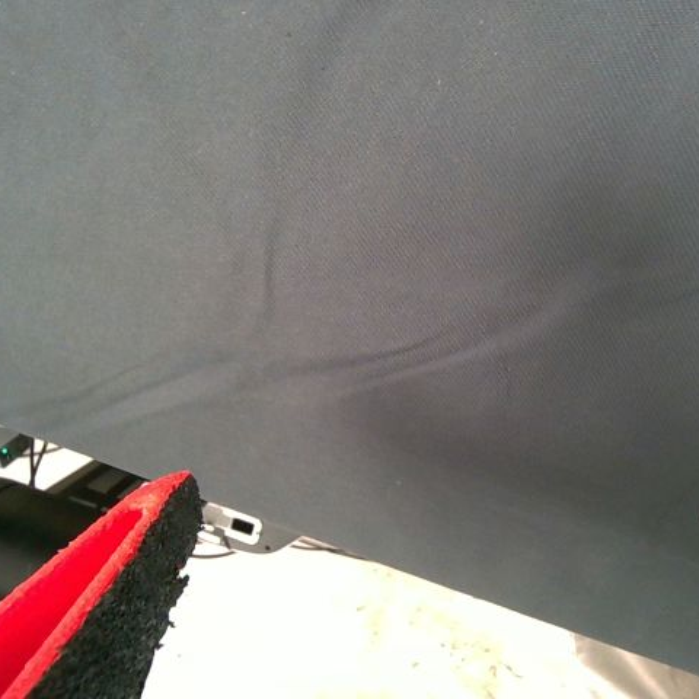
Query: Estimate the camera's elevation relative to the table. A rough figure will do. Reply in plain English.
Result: The camera is at 15 centimeters.
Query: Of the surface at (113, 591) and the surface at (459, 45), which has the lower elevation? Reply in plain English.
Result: It's the surface at (459, 45).
